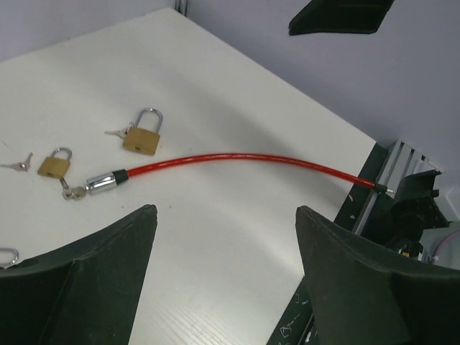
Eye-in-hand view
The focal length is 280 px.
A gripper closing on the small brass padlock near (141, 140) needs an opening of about 0.053 m.
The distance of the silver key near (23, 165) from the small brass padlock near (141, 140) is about 0.184 m.
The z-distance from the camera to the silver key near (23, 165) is 0.434 m.
